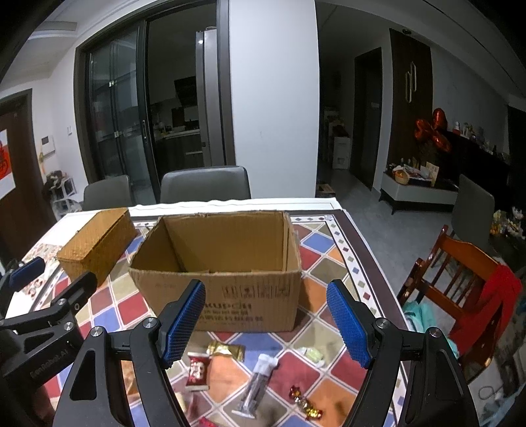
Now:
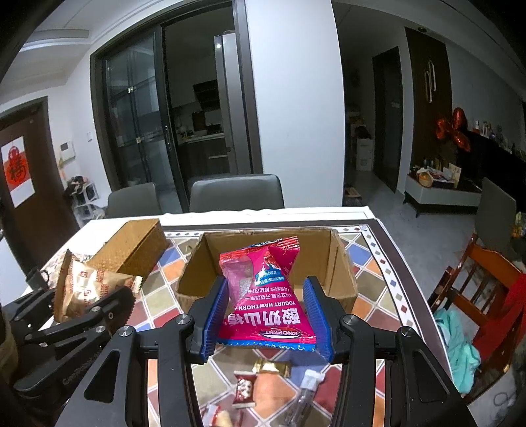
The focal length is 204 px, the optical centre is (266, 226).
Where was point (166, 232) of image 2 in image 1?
[135, 222]
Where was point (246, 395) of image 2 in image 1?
[198, 377]
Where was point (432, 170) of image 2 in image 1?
[408, 168]
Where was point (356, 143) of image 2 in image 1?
[333, 142]
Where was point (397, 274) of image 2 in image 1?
[361, 261]
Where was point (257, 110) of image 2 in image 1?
[232, 106]
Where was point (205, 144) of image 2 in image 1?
[183, 139]
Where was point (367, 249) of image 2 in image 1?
[330, 237]
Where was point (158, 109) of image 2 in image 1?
[137, 104]
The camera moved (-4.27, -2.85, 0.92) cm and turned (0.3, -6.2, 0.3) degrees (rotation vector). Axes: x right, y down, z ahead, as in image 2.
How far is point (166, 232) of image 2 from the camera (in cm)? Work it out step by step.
Match in image 1: (135, 222)
Lens distortion: too large to triangulate
Estimated depth: about 66.3 cm
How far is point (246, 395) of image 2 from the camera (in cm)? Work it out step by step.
Match in image 1: (198, 377)
Lens distortion: too large to triangulate
Estimated depth: about 21.7 cm
